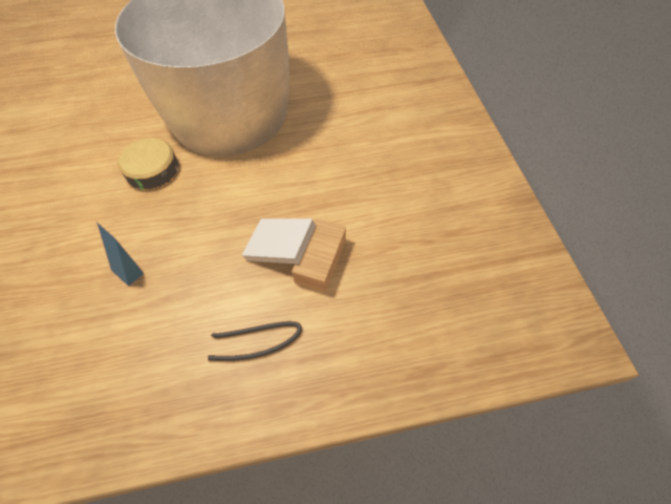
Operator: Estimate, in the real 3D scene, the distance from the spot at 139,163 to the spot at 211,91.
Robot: 170 mm.
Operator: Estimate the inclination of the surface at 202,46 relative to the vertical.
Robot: 7°.
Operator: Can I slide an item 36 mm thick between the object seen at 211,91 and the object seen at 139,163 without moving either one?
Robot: No.
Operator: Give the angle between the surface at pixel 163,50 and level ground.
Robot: 85°.
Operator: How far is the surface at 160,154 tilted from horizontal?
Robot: 0°.
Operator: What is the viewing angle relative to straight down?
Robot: 32°.
